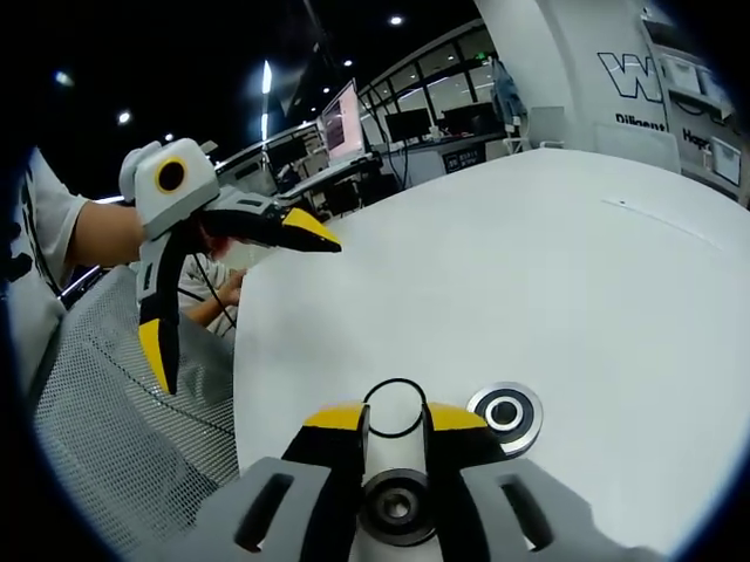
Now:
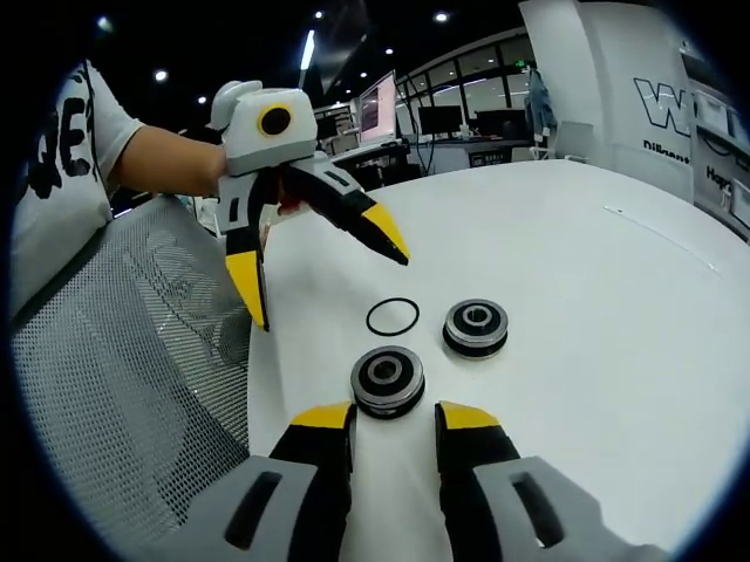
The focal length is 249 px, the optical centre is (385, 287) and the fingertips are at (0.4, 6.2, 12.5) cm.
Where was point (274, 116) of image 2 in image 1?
[169, 172]
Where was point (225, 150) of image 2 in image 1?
[140, 217]
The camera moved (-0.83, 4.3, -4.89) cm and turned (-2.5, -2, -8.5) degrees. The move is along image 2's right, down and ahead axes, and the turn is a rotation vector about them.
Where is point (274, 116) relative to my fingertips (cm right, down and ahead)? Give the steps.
In image 1: (169, 172)
Lens distortion: too large to triangulate
Depth ~ 13.4 cm
Right of the camera ~ -8.0 cm
Down from the camera ~ -12.3 cm
Offset = (right, down, depth) - fingertips = (-8.0, -12.3, 13.4) - (0.4, 6.2, 12.5) = (-8.4, -18.5, 0.9) cm
Between the fingers? no
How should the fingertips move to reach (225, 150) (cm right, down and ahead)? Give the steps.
In image 1: (140, 217)
Lens distortion: too large to triangulate
Depth ~ 13.7 cm
Right of the camera ~ -12.1 cm
Down from the camera ~ -10.4 cm
Offset = (right, down, depth) - fingertips = (-12.1, -10.4, 13.7) - (0.4, 6.2, 12.5) = (-12.5, -16.6, 1.2) cm
Between the fingers? no
